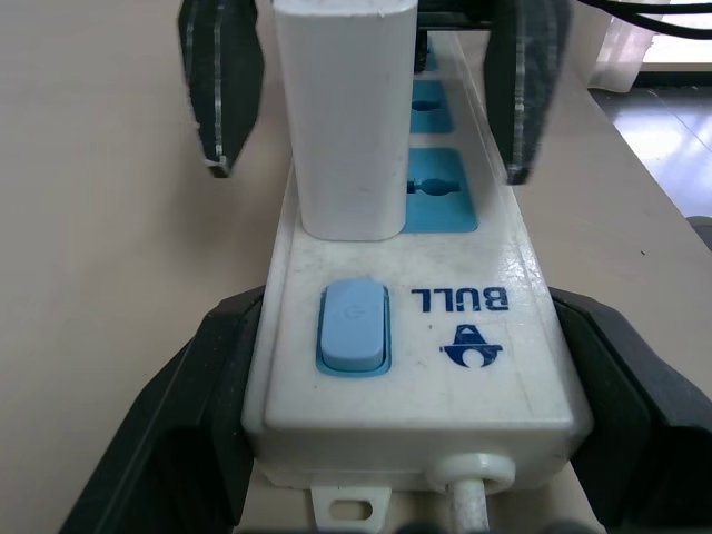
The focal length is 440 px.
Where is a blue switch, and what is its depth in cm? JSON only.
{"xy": [354, 325], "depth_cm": 7.9}
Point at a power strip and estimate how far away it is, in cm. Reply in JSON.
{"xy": [490, 368], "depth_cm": 7.6}
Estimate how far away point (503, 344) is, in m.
0.080
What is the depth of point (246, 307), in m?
0.088
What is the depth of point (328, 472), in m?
0.082
